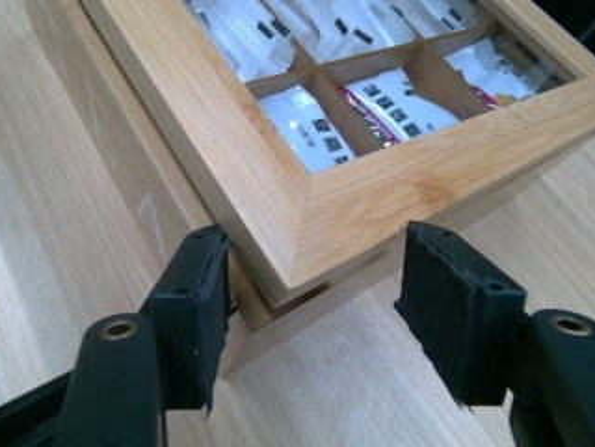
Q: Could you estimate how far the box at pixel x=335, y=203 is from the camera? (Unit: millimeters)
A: ~96 mm.
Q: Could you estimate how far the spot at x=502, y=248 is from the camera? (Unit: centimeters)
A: ~25.1 cm.
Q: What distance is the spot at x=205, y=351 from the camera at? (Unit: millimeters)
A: ~72 mm.
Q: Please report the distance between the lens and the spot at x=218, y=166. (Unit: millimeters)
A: ~91 mm.
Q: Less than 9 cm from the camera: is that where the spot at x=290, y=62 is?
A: No.
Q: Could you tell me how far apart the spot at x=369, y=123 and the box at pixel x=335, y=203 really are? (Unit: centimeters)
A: ~9.1 cm.
